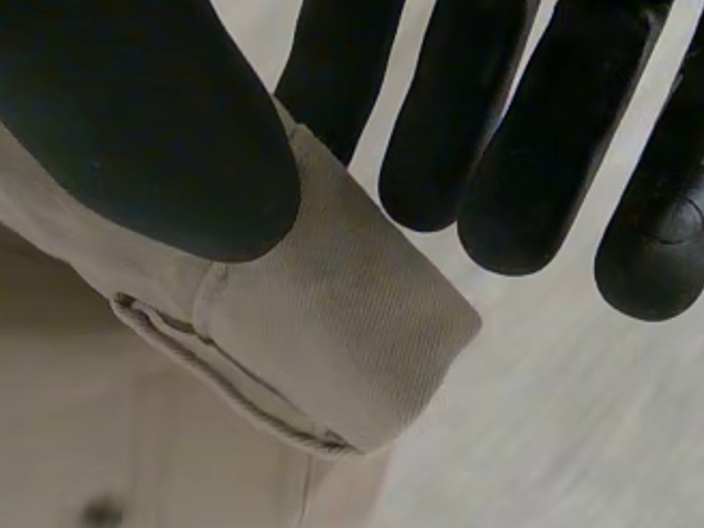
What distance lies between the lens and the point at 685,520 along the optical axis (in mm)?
584

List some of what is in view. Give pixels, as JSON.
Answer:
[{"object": "dark button", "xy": [99, 518]}, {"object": "waistband", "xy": [335, 325]}]

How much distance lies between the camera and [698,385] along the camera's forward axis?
59.6 centimetres

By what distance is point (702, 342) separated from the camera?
0.600 m

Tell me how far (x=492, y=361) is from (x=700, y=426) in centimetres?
15.5

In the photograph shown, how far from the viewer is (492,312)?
0.626 metres

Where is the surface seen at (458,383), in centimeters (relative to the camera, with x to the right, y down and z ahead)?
(7.9, 8.8, 62.2)

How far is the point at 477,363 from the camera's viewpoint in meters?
0.622

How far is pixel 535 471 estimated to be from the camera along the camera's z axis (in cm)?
60.5

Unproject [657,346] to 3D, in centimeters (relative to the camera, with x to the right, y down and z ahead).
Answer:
(22.3, 6.0, 60.4)

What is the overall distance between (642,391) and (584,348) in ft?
0.169

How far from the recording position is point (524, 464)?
60.6cm

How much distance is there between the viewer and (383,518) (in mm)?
617
